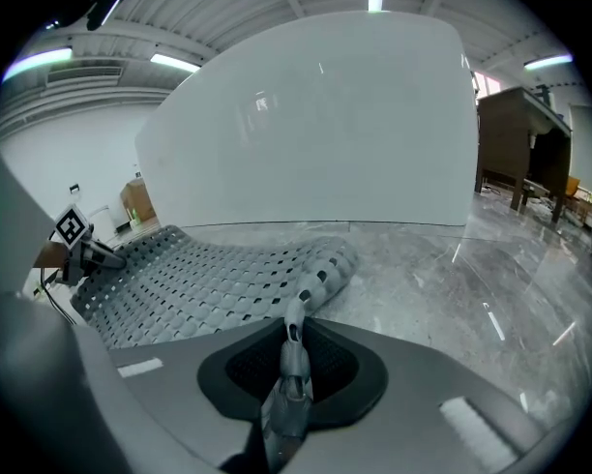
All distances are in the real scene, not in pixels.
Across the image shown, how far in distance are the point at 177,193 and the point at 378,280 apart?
739mm

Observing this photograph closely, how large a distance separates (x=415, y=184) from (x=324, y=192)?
217 mm

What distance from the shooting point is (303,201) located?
377mm

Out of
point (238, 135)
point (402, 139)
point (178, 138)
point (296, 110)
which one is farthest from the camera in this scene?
point (178, 138)

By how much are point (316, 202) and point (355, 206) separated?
9.7cm

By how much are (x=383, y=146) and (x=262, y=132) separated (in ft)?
0.932

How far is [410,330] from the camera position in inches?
4.33

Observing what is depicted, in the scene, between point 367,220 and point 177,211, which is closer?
point 367,220

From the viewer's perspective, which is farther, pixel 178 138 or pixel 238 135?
pixel 178 138

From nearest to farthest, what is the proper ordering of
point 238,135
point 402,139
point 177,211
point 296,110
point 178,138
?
point 402,139 → point 296,110 → point 238,135 → point 178,138 → point 177,211

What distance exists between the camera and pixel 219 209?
0.476m

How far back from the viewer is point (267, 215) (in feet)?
1.406

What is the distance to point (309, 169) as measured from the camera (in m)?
0.334

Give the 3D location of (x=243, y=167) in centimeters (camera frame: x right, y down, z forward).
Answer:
(-14.8, -19.5, 37.9)

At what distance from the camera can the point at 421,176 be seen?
259 millimetres

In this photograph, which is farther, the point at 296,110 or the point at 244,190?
the point at 244,190

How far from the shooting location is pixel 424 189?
10.55 inches

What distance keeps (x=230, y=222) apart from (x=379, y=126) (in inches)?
19.99

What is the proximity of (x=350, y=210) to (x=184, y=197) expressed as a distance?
2.039 feet

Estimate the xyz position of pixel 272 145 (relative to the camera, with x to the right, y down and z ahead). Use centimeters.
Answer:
(-5.9, -22.7, 33.0)

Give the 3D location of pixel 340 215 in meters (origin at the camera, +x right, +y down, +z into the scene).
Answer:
(0.112, -0.056, 0.364)

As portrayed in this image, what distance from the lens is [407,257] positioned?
20.8cm

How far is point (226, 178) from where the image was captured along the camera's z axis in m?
0.410
